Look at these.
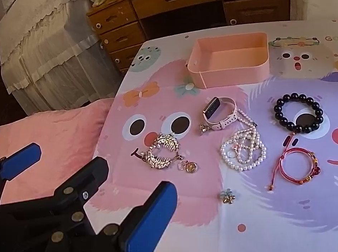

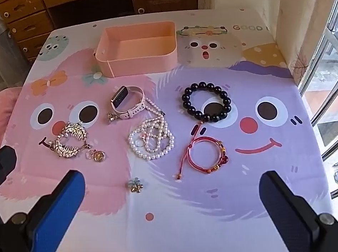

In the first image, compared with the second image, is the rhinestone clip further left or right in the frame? right
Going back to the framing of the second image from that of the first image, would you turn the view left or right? right
